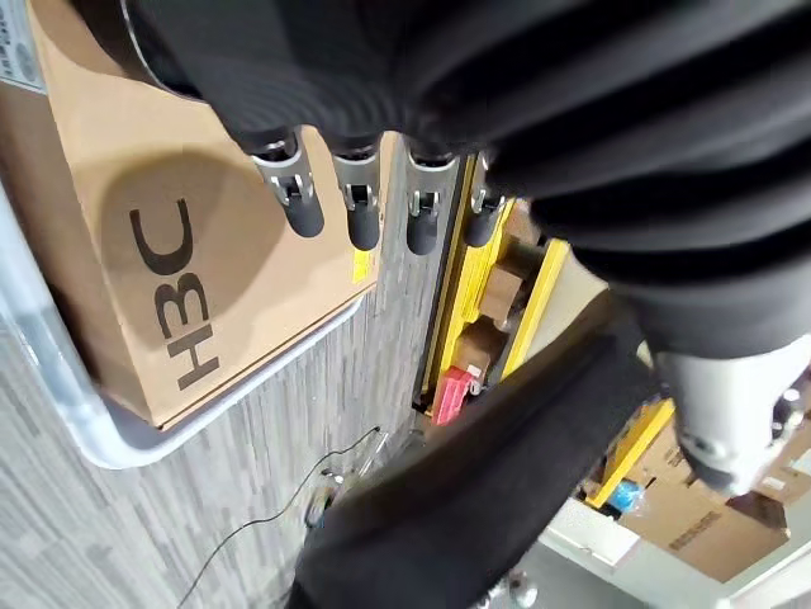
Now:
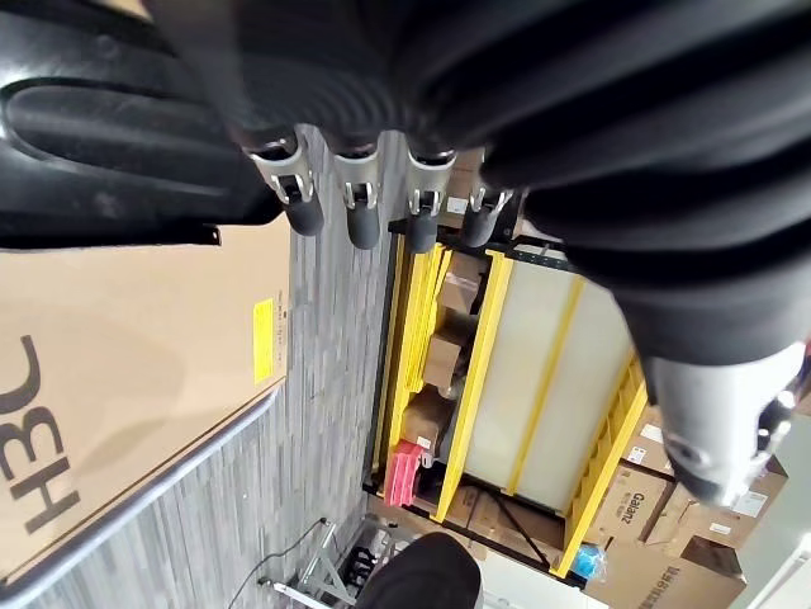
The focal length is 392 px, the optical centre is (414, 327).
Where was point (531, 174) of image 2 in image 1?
on the gripper
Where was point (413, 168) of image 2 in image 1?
on the gripper
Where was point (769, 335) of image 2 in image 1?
on the gripper
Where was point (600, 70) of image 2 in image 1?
on the gripper
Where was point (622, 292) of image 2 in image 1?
on the gripper
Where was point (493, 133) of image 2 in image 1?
on the gripper
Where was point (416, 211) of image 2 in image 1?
on the gripper
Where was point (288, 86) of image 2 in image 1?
on the gripper
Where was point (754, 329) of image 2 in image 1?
on the gripper
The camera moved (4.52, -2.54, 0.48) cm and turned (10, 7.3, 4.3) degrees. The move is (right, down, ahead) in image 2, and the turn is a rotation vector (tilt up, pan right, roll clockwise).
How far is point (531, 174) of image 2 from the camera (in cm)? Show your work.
Match in image 1: it moves with the camera, so can't triangulate
Estimated depth ≈ 6.5 cm
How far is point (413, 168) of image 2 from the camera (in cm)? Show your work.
Match in image 1: it moves with the camera, so can't triangulate
Estimated depth ≈ 14.8 cm
